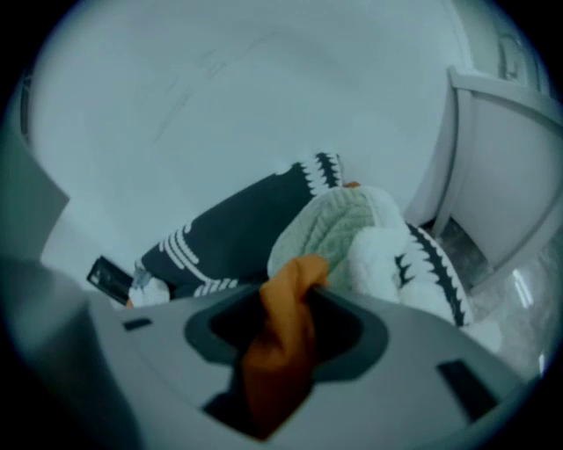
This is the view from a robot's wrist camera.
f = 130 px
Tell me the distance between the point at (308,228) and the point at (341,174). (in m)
0.159 m or so.

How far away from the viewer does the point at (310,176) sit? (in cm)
Depth: 29.5 cm.

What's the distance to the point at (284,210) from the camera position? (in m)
The point at (284,210) sits about 0.334 m away.

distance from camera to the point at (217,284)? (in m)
I'd estimate 0.545 m.

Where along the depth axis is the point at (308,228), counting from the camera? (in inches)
About 9.7 in from the camera.

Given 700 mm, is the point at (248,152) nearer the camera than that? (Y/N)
Y

